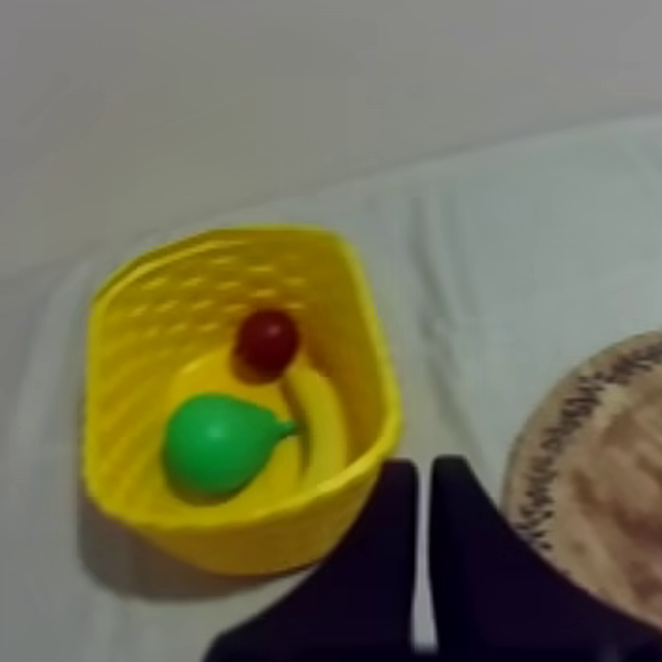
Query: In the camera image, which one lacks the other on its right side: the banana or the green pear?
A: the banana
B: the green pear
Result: A
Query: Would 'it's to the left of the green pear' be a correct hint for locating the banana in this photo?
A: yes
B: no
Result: B
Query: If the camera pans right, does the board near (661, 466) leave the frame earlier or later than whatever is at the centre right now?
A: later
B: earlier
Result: A
